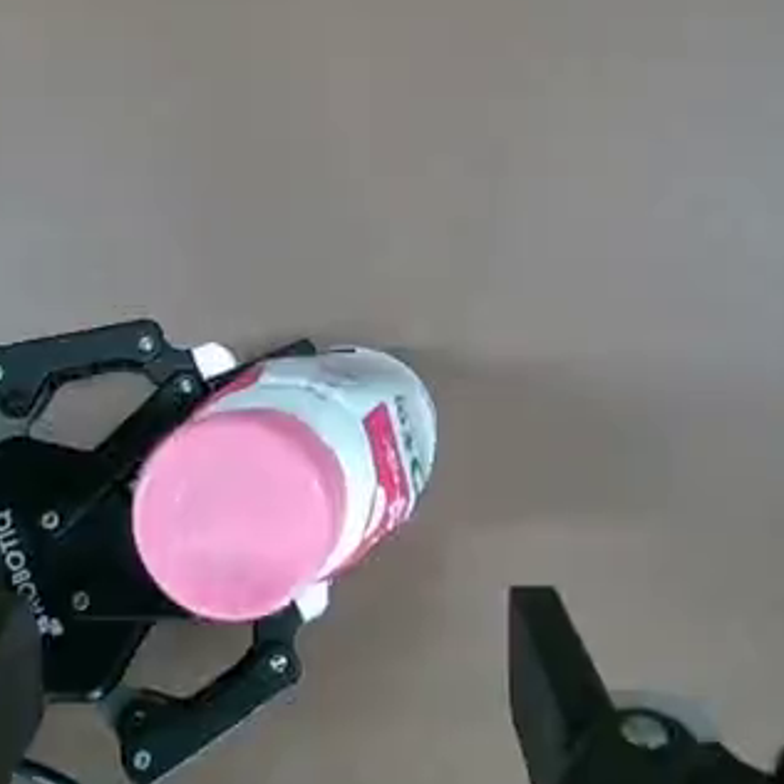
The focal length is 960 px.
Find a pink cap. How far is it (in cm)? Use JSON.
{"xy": [239, 504], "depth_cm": 18.4}
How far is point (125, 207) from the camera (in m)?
0.404
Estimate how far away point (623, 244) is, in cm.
37.7
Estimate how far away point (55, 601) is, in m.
0.286
